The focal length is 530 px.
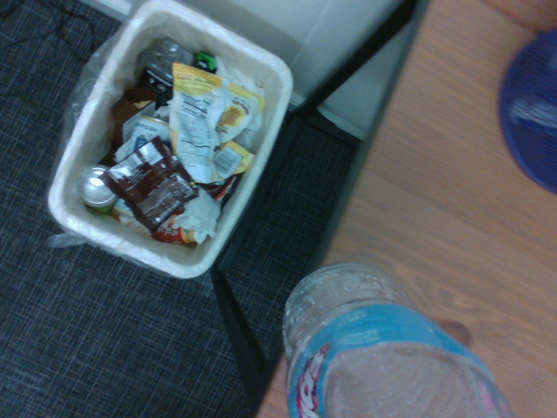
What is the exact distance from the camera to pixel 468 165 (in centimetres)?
34.5

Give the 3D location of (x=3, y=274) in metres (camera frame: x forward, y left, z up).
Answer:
(0.990, 0.514, -0.131)

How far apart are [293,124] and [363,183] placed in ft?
2.443

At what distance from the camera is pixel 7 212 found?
0.990 metres

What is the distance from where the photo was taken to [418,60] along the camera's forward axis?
0.339 m

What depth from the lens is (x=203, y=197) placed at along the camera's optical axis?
738mm

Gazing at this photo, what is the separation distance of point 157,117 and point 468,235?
0.522m

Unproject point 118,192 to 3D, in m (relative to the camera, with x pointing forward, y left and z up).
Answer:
(0.704, 0.214, 0.015)

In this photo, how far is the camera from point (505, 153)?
34.9 centimetres

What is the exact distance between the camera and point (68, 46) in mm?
1005

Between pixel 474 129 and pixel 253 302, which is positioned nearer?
pixel 474 129

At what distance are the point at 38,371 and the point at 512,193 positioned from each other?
3.107 feet

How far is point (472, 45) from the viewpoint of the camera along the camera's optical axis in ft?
1.132

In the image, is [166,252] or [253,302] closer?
[166,252]

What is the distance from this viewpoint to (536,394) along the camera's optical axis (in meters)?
0.354

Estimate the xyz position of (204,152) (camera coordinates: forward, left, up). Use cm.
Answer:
(72.3, 10.4, 7.0)

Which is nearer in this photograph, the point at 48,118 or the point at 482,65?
the point at 482,65

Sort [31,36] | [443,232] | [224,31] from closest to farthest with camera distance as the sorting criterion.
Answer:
[443,232] → [224,31] → [31,36]

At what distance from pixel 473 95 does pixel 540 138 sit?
2.04 inches

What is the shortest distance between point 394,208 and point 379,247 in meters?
0.027

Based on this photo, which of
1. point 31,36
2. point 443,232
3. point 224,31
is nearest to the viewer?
point 443,232

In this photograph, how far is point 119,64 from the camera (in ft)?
2.171

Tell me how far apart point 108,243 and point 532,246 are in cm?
48.4
